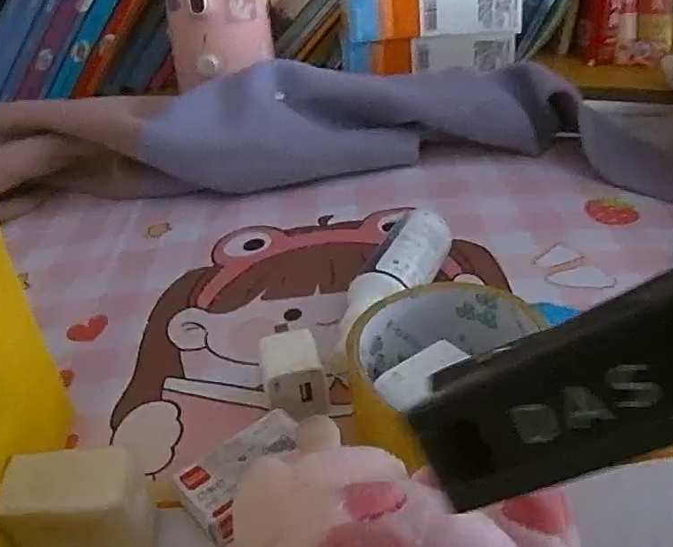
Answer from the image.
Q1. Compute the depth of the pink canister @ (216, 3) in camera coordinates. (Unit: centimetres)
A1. 49.0 cm

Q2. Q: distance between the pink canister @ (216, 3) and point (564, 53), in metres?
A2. 0.327 m

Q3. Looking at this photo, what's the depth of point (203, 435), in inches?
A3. 10.9 in

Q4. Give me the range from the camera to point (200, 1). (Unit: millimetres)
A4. 486 mm

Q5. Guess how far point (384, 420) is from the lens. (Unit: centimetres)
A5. 22.2 cm

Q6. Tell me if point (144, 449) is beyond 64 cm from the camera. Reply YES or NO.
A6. NO

